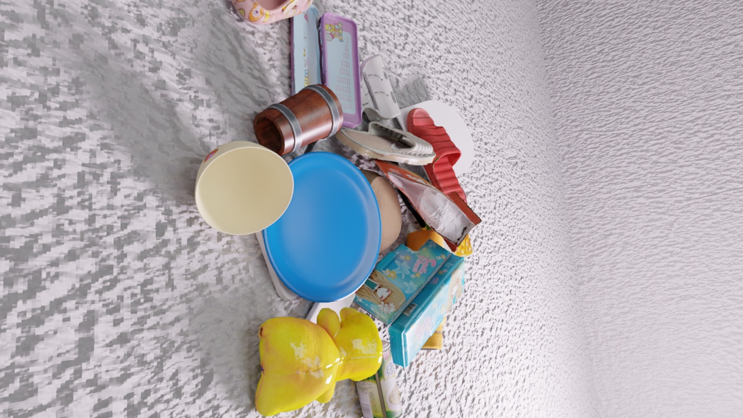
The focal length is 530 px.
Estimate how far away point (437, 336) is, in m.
1.039
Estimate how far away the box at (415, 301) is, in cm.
95.4
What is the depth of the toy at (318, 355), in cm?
72.4
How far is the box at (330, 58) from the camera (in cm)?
91.9
